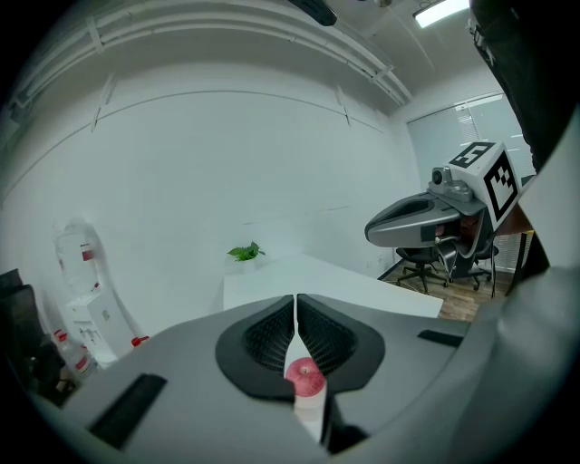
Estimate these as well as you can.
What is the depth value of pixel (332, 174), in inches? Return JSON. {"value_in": 45.1}
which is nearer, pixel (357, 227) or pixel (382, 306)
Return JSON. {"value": "pixel (382, 306)"}
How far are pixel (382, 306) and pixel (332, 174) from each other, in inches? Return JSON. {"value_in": 42.9}
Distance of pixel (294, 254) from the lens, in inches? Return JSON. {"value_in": 40.5}
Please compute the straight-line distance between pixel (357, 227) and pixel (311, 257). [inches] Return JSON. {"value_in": 27.8}
